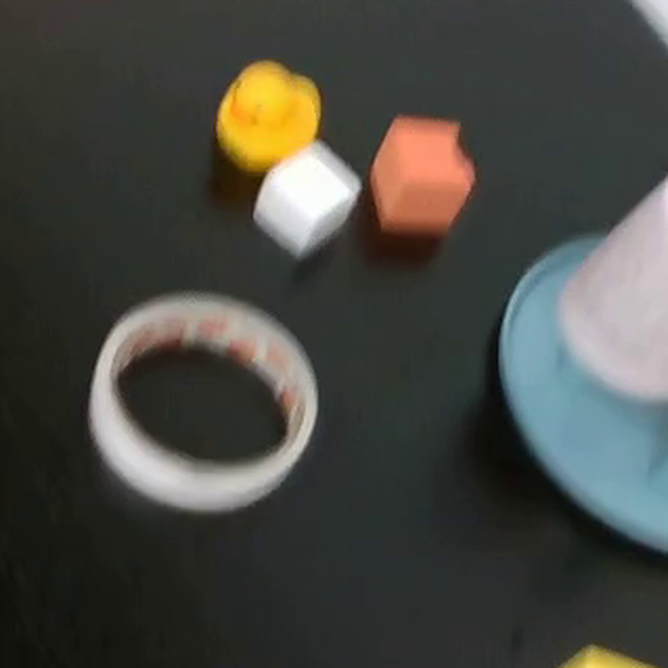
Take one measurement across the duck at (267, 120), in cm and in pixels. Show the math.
Physical size: about 4.5 cm
Edge pixels: (224, 97), (311, 143)
Size in the image = sqrt((311 - 224)^2 + (143 - 97)^2) = 98 px
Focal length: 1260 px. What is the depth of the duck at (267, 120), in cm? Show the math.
Depth = focal length * physical size / size in the image = 1260 * 4.5 / 98 = 57.9 cm
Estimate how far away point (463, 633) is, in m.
0.512
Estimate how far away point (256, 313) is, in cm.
55.4
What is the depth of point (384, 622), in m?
0.502
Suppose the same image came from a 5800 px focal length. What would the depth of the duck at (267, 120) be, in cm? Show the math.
Depth = focal length * physical size / size in the image = 5800 * 4.5 / 98 = 266.3 cm
